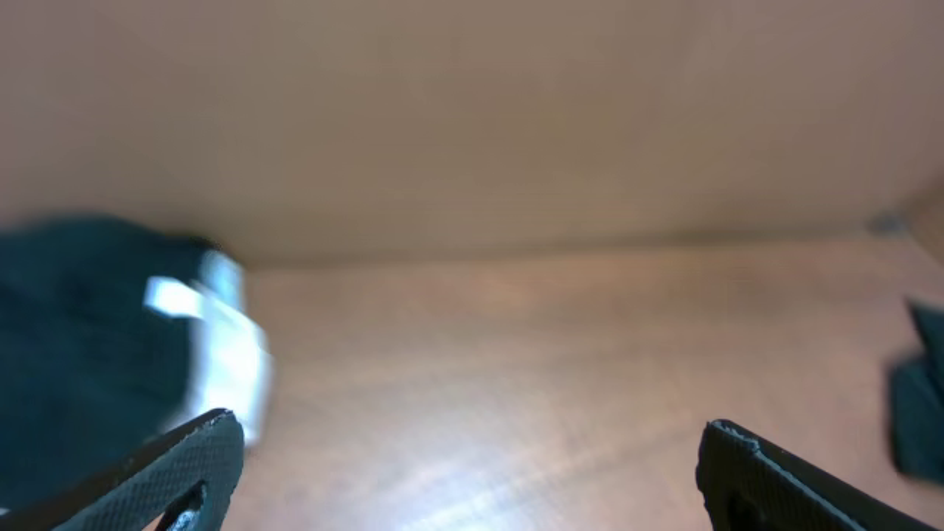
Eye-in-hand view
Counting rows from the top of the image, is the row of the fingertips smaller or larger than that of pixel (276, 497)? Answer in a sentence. The row number is smaller for the fingertips.
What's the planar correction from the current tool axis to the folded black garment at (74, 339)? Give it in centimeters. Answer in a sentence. The in-plane displacement from the gripper axis to the folded black garment at (74, 339) amounts to 29.3cm left and 12.9cm down.
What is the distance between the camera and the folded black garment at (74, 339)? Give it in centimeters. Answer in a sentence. Measured from the camera, the folded black garment at (74, 339) is 34.8cm away.
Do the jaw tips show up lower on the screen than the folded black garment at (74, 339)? Yes.
